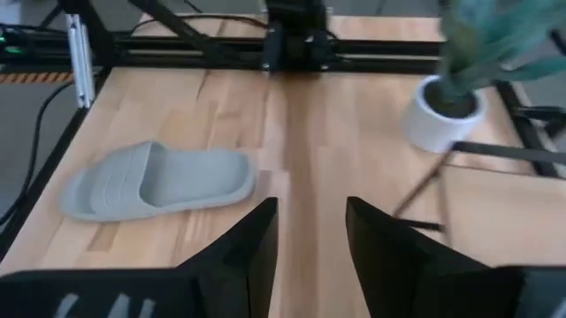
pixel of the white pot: (445, 119)
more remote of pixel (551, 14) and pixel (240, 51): Pixel (240, 51).
